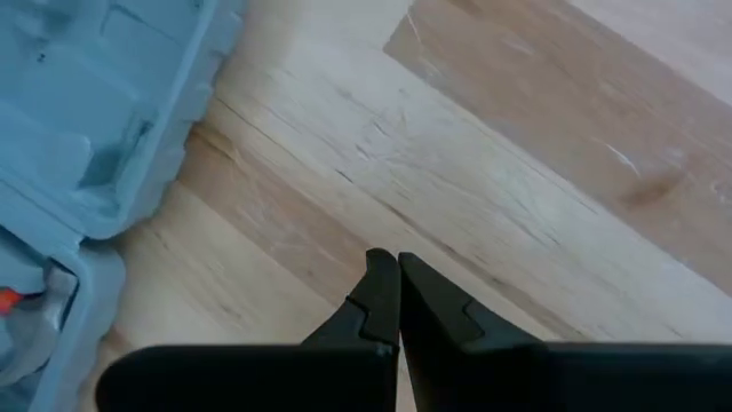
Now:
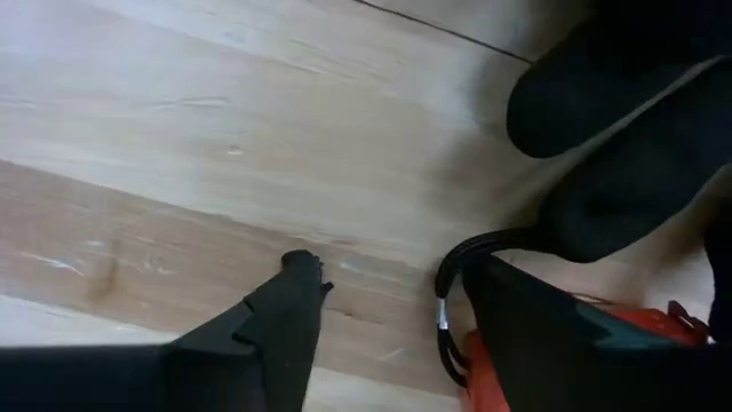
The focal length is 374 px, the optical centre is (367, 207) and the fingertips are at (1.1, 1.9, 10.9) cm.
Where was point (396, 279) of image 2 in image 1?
out of view
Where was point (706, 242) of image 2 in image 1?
out of view
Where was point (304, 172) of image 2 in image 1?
out of view
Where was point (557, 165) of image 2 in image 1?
out of view
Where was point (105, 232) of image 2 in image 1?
[693, 146]
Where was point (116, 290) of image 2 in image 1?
[659, 201]
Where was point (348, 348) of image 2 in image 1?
out of view
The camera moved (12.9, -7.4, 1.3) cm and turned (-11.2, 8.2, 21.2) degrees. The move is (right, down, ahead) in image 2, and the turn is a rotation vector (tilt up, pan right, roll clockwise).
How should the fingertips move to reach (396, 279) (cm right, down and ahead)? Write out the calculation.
In image 1: out of view, so can't triangulate
Estimated depth ≈ 10.3 cm
Right of the camera = (x - centre x) × depth / focal length = (396 - 367) × 10.3 / 374 = 0.8 cm
Down from the camera = (y - centre y) × depth / focal length = (279 - 207) × 10.3 / 374 = 2.0 cm
Offset = (right, down, depth) - fingertips = (0.8, 2.0, 10.3) - (1.1, 1.9, 10.9) = (-0.3, 0.1, -0.6) cm
Between the fingers? yes
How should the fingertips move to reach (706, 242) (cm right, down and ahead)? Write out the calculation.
In image 1: out of view, so can't triangulate
Estimated depth ≈ 9.8 cm
Right of the camera = (x - centre x) × depth / focal length = (706 - 367) × 9.8 / 374 = 8.9 cm
Down from the camera = (y - centre y) × depth / focal length = (242 - 207) × 9.8 / 374 = 0.9 cm
Offset = (right, down, depth) - fingertips = (8.9, 0.9, 9.8) - (1.1, 1.9, 10.9) = (7.8, -1.0, -1.1) cm
Between the fingers? no
